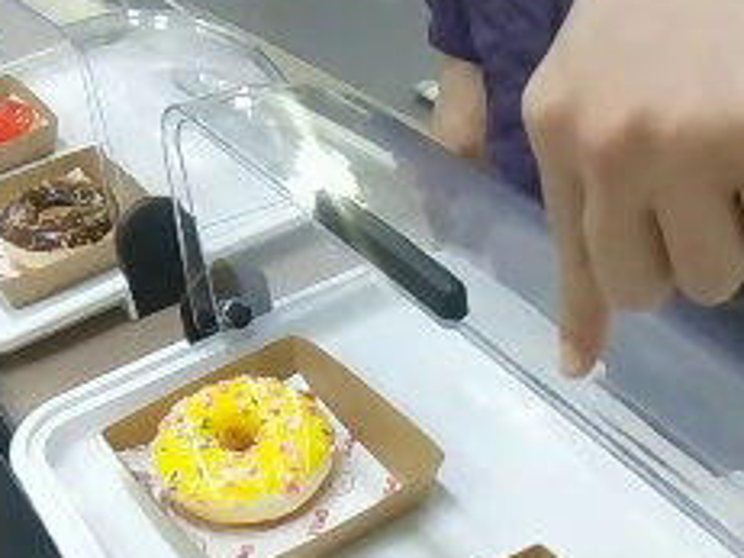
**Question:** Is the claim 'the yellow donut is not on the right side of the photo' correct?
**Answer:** Yes.

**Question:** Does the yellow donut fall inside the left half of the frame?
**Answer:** Yes.

